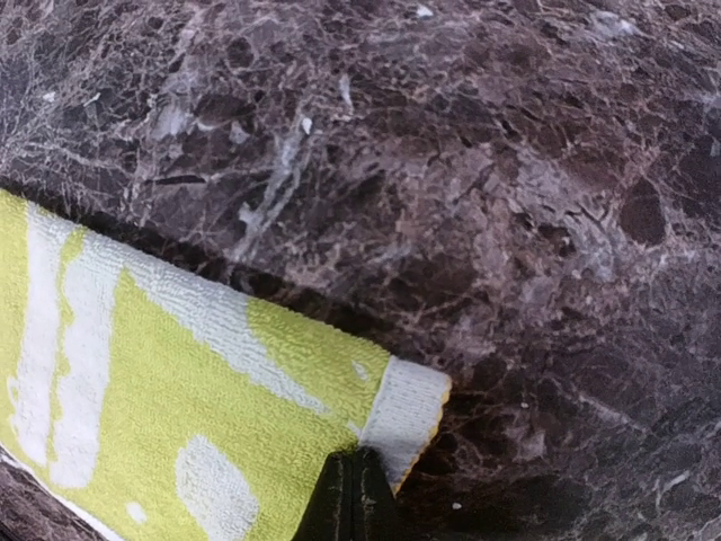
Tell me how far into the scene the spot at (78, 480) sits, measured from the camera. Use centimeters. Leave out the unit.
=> 11.0
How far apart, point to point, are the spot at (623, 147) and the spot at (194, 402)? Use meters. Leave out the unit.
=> 0.134
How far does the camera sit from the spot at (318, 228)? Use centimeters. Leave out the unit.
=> 9.5
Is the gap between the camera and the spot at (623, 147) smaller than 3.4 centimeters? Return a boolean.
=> false
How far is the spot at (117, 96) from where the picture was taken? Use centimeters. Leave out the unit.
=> 10.2
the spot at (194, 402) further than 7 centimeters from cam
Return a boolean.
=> true
